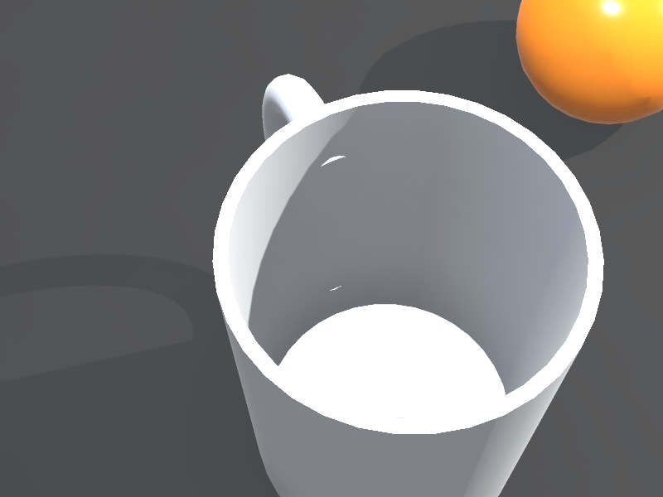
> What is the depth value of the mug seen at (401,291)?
11.6 inches
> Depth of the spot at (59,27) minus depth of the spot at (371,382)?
2.9 inches
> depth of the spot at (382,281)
11.4 inches
